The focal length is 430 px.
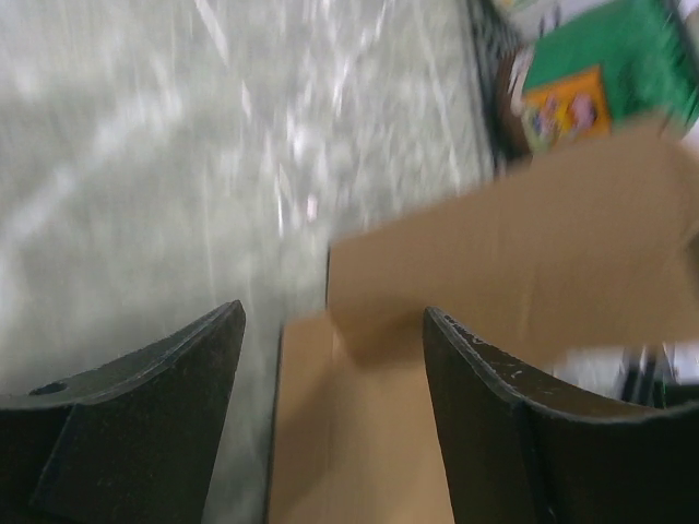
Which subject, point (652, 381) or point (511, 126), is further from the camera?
point (652, 381)

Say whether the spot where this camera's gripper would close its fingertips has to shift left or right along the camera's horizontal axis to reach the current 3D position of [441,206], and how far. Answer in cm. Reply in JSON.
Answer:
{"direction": "right", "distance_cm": 4.2}

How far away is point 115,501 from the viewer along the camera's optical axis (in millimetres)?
74

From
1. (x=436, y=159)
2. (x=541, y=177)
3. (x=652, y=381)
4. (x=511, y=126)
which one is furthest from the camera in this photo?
(x=652, y=381)

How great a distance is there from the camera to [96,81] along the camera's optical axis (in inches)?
5.81

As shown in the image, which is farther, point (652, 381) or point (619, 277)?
point (652, 381)

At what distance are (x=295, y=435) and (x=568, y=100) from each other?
0.30 m

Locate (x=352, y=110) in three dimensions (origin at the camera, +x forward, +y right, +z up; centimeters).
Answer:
(24.3, 0.2, 8.8)

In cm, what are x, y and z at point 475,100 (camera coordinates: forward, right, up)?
(36.9, 11.1, 14.2)

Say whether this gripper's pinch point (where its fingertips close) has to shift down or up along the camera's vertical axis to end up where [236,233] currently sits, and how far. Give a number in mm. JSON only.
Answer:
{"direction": "up", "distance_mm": 30}

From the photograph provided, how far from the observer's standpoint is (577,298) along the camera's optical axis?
0.13 m

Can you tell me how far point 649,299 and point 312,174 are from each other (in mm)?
146

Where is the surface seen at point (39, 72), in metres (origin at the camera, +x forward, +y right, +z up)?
(0.136, -0.099, 0.062)

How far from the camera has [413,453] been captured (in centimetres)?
19.6

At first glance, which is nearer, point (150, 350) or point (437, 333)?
point (150, 350)

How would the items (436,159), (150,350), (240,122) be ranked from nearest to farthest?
(150,350) → (240,122) → (436,159)

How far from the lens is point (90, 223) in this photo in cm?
13.4

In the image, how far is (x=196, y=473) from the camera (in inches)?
4.22

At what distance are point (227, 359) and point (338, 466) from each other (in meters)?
0.07

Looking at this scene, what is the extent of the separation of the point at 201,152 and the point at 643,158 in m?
0.15

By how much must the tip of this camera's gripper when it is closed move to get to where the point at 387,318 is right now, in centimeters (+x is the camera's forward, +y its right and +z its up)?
(2.1, 2.1, -0.4)

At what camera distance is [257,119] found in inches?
7.61

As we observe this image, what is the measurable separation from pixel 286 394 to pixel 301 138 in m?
0.12

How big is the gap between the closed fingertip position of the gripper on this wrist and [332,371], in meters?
0.04

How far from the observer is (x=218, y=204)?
16.8 centimetres

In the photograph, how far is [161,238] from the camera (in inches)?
5.84

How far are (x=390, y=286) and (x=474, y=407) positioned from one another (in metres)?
0.08
